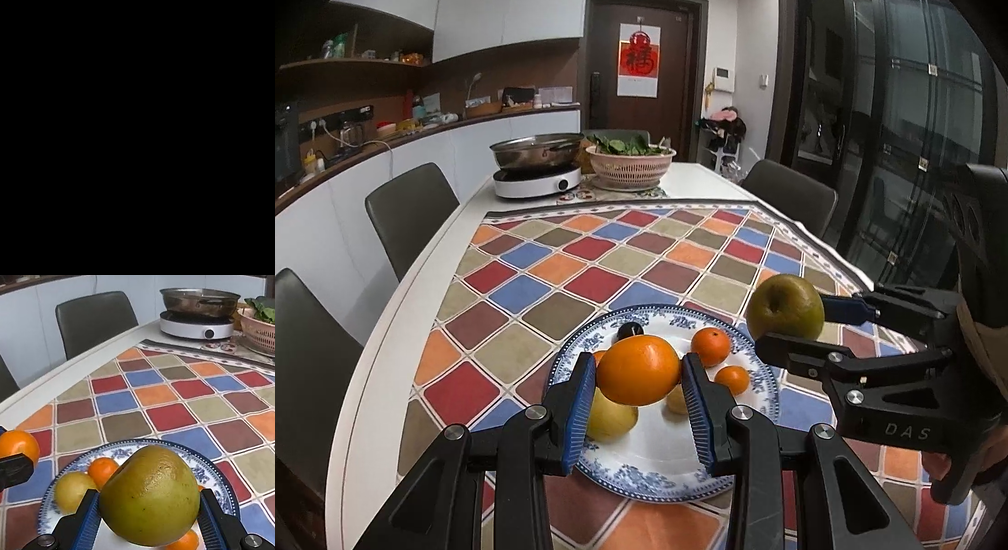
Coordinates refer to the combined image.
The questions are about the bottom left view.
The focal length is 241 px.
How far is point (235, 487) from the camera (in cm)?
27.7
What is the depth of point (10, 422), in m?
0.400
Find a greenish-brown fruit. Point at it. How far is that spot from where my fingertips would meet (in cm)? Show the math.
Where the fingertips would meet: pixel (150, 496), depth ≈ 12.9 cm
Greenish-brown fruit: pixel (151, 500), depth ≈ 9.8 cm
Ahead = object depth - fingertip depth = 9.8 - 12.9 = -3.1 cm
Right of the fingertips ≈ 0.0 cm
Down from the fingertips ≈ -0.7 cm
Total distance = √(ahead² + right² + down²) = √((-3.1)² + 0.0² + (-0.7)²) = 3.2 cm
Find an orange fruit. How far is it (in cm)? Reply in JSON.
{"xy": [17, 447], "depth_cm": 13.6}
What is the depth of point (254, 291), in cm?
143.4
